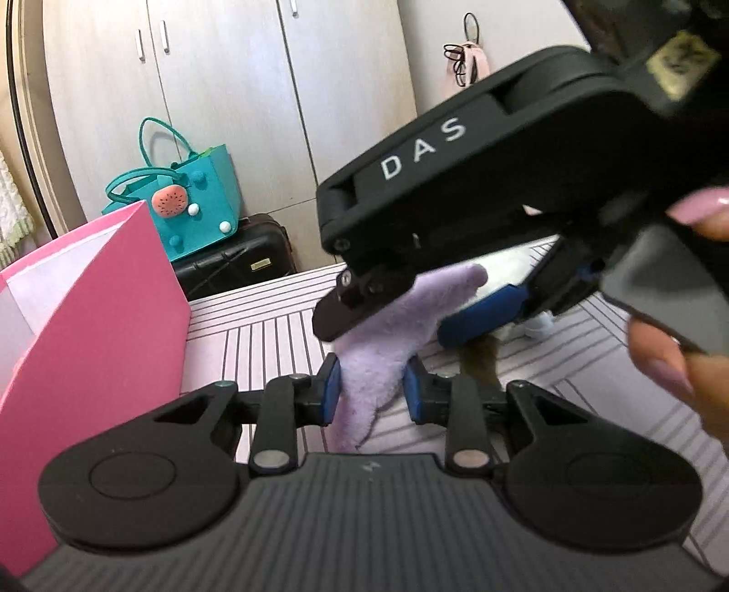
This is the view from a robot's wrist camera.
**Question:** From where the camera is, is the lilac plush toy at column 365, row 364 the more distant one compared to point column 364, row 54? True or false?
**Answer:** False

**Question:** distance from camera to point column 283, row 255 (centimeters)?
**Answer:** Approximately 80.0 cm

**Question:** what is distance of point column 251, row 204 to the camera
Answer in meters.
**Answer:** Approximately 0.914 m

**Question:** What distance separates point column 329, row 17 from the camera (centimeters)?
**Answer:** Approximately 72.8 cm

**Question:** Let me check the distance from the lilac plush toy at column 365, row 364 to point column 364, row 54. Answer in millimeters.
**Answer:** Approximately 956 mm

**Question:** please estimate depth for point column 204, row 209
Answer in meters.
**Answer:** Approximately 0.696 m

